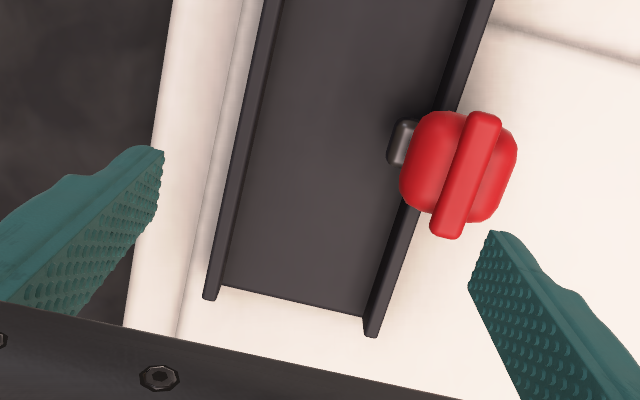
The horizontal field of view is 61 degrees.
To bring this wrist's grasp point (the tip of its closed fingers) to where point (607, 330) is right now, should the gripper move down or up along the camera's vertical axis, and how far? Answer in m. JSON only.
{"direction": "down", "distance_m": 0.024}

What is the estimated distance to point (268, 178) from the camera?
0.28m

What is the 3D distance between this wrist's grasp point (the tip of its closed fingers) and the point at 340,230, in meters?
0.11

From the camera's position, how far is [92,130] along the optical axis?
1.118 ft

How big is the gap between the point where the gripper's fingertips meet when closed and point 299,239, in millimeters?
112

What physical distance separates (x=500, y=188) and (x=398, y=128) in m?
0.05

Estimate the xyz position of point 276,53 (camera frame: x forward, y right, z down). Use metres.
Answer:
(0.262, -0.021, -0.070)

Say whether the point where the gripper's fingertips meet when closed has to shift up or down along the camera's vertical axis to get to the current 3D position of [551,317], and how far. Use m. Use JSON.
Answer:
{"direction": "down", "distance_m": 0.021}

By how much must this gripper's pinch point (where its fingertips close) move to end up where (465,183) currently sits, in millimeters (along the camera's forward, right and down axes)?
(35, 58, -14)

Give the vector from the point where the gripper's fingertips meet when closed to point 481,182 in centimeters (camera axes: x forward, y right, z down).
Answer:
(4.0, 6.6, -1.5)

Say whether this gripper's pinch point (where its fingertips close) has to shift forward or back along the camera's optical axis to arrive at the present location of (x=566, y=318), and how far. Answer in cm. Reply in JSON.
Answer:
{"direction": "back", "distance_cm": 5.2}

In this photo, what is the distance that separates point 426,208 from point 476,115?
0.147 feet

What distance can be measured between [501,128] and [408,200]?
0.05 meters

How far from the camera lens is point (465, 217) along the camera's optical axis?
226 millimetres

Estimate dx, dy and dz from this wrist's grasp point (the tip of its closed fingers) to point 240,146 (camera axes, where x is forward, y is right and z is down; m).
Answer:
(0.075, -0.039, -0.033)

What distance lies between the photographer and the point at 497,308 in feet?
0.54

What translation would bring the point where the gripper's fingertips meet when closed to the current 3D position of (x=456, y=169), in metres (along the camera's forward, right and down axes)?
(0.034, 0.054, -0.020)

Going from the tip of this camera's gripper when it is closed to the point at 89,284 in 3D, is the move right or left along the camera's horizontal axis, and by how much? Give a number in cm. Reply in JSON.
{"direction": "left", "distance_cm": 5.5}

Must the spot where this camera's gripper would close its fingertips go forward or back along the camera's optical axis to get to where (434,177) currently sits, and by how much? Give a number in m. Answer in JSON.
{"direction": "forward", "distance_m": 0.040}

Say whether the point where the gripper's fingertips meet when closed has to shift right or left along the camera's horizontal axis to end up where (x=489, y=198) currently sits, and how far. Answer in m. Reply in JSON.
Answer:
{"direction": "right", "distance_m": 0.070}
